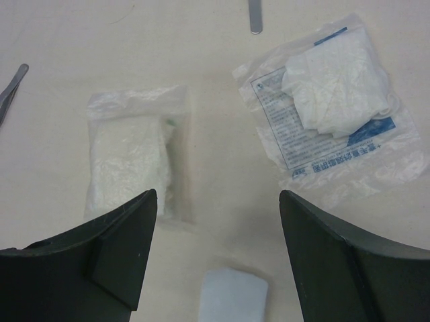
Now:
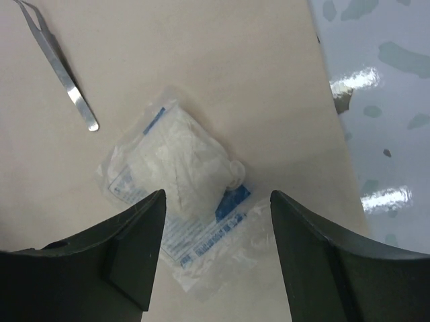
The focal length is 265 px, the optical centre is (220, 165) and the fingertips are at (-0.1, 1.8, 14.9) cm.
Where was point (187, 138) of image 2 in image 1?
[362, 58]
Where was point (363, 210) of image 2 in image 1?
out of view
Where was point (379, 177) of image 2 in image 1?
out of view
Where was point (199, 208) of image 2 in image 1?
[339, 125]
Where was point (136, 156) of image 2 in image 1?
[299, 60]
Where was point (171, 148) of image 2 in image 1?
[342, 62]
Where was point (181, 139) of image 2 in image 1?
[355, 57]
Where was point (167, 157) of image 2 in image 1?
[334, 68]
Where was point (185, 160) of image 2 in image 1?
[351, 76]
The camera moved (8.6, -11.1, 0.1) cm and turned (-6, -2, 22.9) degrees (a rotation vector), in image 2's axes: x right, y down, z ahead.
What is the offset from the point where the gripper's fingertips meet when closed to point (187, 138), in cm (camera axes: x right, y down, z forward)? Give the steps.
Match in image 1: (362, 58)
Lens distortion: small
Corrected for the turn = (362, 58) rotated by (6, 2, -22.9) degrees = (320, -31)
Disparity in y = -31 − 138 = -169 px
Pixels from centre = -31 − 165 = -196 px
Depth = (focal length × move down − pixels from centre × move ahead) ÷ disparity = (265 × (-11.1) − (-196) × 0.1) ÷ (-169) = (-2941.5 − (-19.6)) ÷ (-169) = -2921.9 ÷ (-169) = 17.3 cm
Right of the camera = (x − centre x) × depth ÷ focal length = (187 − 220) × 17.3 ÷ 265 = -2.2 cm
Down from the camera = (y − centre y) × depth ÷ focal length = (138 − 165) × 17.3 ÷ 265 = -1.8 cm
From the fingertips = (right, down, depth) − fingertips = (-2.2, -1.8, 17.3) − (-0.1, 1.8, 14.9) = (-2.1, -3.6, 2.4) cm
Between the fingers? no
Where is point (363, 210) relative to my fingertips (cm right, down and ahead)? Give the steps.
Match in image 1: out of view, so can't triangulate
Depth ≈ 15.7 cm
Right of the camera = (x − centre x) × depth ÷ focal length = (363 − 220) × 15.7 ÷ 265 = 8.5 cm
Down from the camera = (y − centre y) × depth ÷ focal length = (210 − 165) × 15.7 ÷ 265 = 2.7 cm
From the fingertips = (right, down, depth) − fingertips = (8.5, 2.7, 15.7) − (-0.1, 1.8, 14.9) = (8.6, 0.9, 0.8) cm
Between the fingers? no
